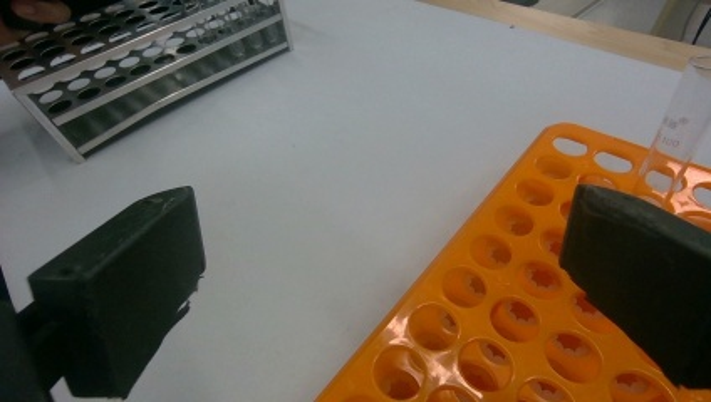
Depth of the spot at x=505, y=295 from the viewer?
about 5.8 inches
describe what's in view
Two dark gripper fingers over a pale tabletop, with an orange rack full of round holes on the right holding a clear tube, and a metal rack at the upper left.
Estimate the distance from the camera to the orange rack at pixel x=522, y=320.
about 5.7 inches
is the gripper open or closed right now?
Open
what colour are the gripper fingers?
Black
